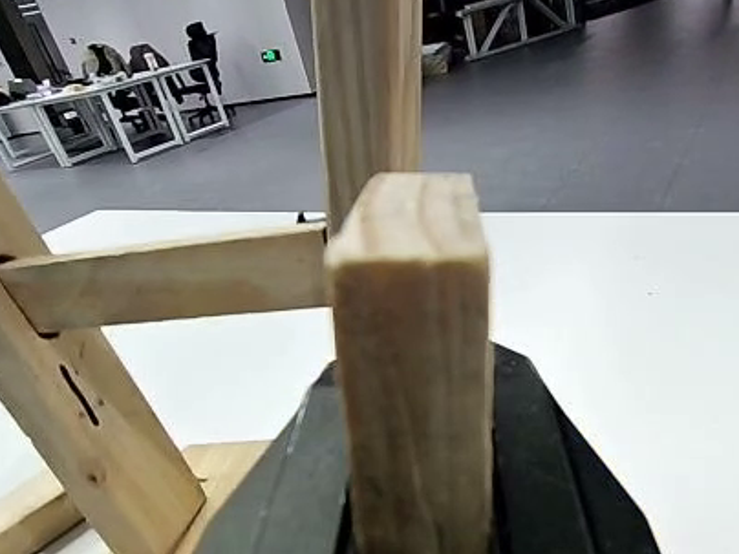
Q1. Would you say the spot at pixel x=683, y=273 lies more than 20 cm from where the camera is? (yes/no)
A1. yes

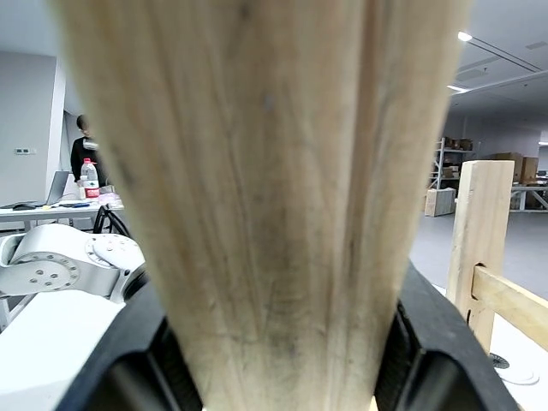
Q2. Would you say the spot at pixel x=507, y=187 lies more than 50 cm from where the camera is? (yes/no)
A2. no

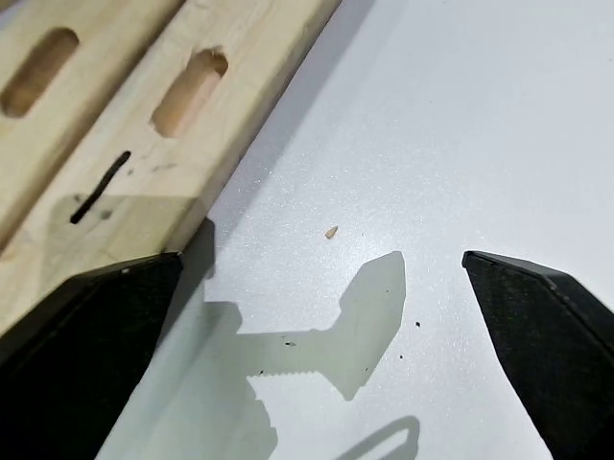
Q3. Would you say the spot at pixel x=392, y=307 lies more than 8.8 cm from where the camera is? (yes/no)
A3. yes

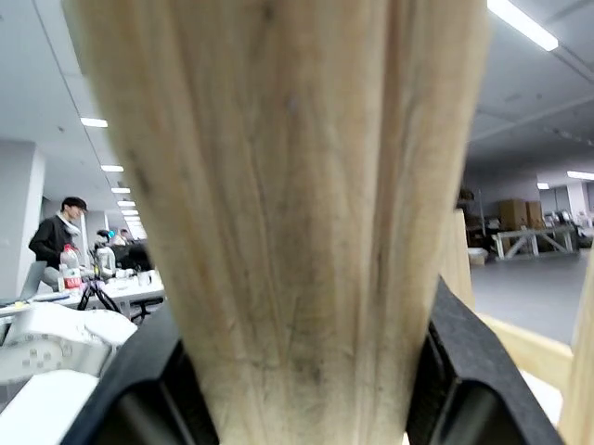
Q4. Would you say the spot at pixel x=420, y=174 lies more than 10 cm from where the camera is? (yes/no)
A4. no

